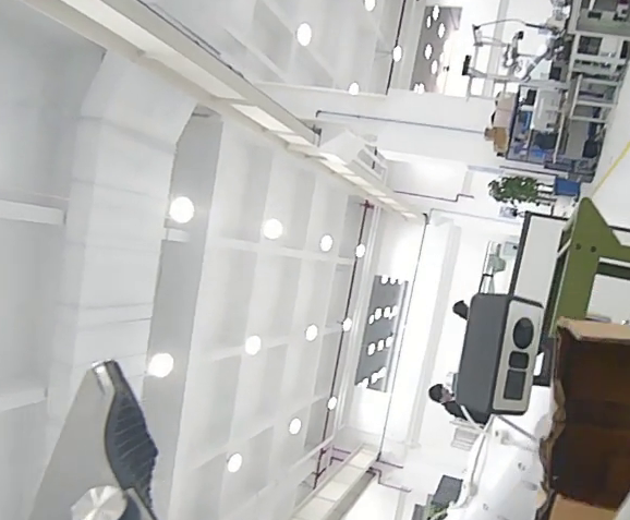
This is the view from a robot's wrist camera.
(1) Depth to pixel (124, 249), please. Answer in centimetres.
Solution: 433.4 centimetres.
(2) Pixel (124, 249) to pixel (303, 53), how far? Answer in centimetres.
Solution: 235.8 centimetres.
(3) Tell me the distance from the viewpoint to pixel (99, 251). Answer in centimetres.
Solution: 417.5 centimetres.
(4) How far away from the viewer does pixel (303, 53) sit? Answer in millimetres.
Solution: 5058 millimetres.
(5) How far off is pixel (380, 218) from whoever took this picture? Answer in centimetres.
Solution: 599.9 centimetres.
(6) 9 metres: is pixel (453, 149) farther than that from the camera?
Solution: No.
